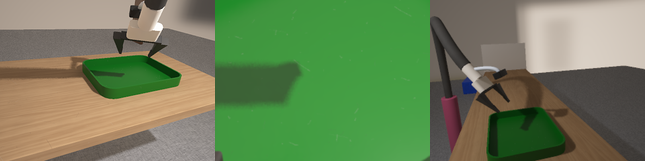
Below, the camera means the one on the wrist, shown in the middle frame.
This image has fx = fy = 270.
The scene depth at point (215, 61) is 0.227 metres.
The distance from point (415, 5) to the tray at pixel (314, 67) is 0.111 metres.
In camera coordinates, the tray at pixel (314, 67) has a depth of 0.227 metres.
